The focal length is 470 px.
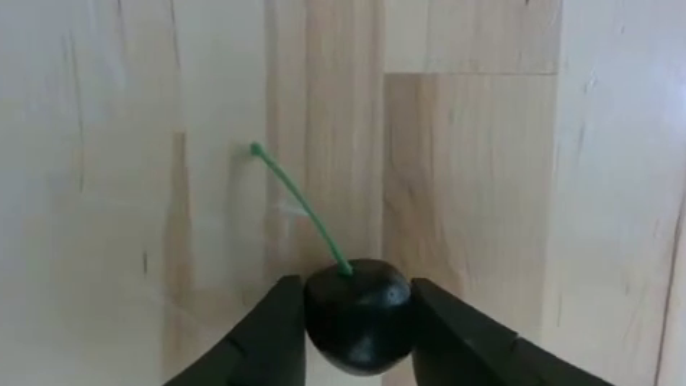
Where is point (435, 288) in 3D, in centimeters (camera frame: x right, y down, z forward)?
(1.9, 2.0, 9.8)

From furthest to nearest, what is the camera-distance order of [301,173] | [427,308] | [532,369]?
1. [301,173]
2. [427,308]
3. [532,369]

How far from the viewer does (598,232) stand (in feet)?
0.425

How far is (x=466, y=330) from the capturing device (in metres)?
0.078

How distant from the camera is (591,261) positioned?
130 mm

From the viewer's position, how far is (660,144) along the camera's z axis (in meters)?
0.129

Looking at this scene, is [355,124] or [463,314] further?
[355,124]

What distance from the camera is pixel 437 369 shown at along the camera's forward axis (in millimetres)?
85

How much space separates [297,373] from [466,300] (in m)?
0.061

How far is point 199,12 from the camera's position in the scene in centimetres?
10.2

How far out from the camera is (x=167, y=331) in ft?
0.360

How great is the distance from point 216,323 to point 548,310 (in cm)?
9.0

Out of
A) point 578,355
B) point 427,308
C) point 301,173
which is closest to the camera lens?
point 427,308

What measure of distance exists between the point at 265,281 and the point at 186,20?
0.202ft

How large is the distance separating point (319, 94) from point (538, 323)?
0.283ft

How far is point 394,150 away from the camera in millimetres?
114

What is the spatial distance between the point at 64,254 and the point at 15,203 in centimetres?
1.5

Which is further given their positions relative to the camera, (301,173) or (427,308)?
(301,173)

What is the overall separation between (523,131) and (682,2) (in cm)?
5.2

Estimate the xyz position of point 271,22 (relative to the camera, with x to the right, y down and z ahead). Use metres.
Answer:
(-0.016, -0.038, 0.105)

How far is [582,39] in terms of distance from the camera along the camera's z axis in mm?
120

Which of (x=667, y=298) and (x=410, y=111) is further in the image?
(x=667, y=298)

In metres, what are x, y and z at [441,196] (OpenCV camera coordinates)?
(0.024, 0.001, 0.118)
